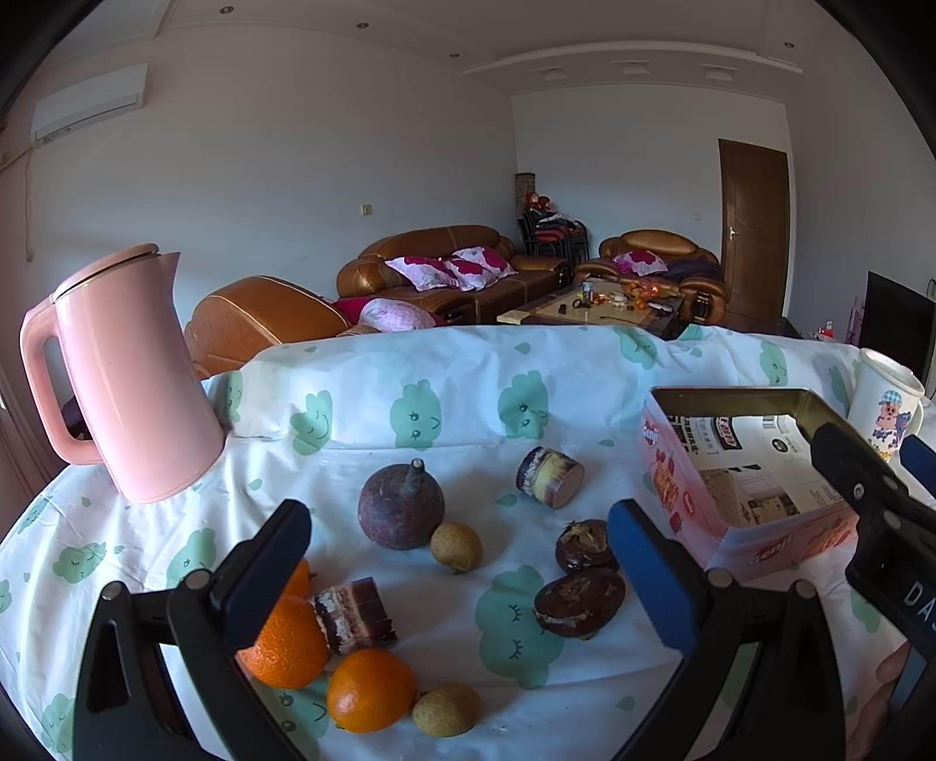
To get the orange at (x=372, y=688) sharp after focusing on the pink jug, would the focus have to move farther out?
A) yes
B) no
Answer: B
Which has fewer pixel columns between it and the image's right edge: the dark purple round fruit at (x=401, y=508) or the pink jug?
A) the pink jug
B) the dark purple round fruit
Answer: B
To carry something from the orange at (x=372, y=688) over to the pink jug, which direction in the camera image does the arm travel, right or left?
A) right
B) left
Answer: B
